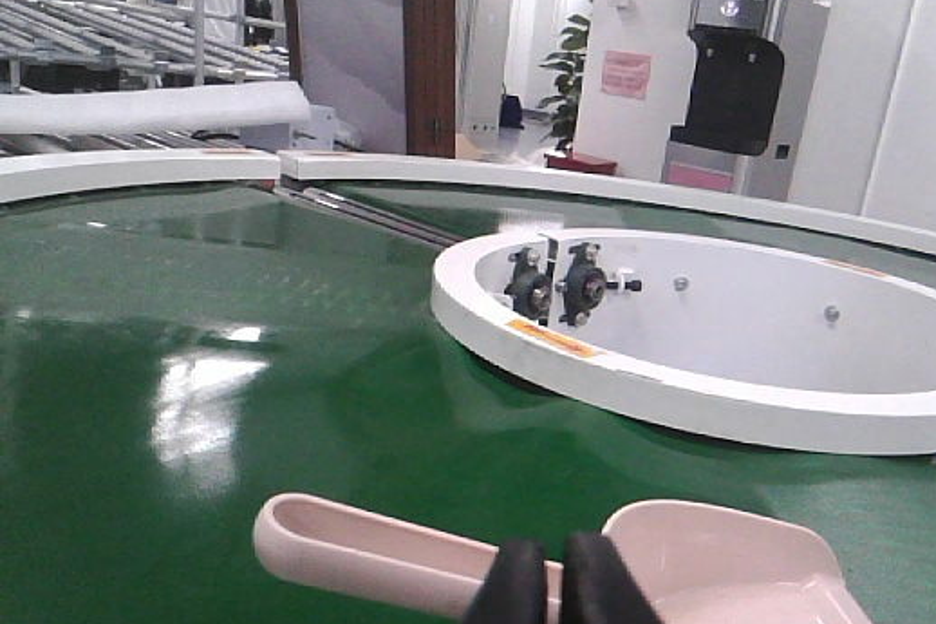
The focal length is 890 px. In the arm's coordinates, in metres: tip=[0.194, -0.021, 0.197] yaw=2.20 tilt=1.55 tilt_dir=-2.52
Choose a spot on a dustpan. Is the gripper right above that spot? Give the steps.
Dustpan: at (759, 603)
Going straight down, the gripper lands at: (556, 595)
Gap right in the image ≈ 0.128 m
Gap up in the image ≈ 0.262 m
Image right, in the arm's axes = (cos(yaw), sin(yaw)) = (cos(2.20), sin(2.20)) = (-0.589, 0.808)
Image up, in the arm's axes = (-sin(yaw), cos(yaw)) = (-0.808, -0.589)
Move = gap right × image right + gap up × image up = 0.128 × (-0.589, 0.808) + 0.262 × (-0.808, -0.589) = (-0.287, -0.051) m
Goal = tip + move = (0.194, -0.021) + (-0.287, -0.051) = (-0.093, -0.072) m
Length of the move = √((-0.287)² + (-0.051)²) = 0.291 m
Lined up (within 0.02 m)? 0.291 ≥ 0.02, so no
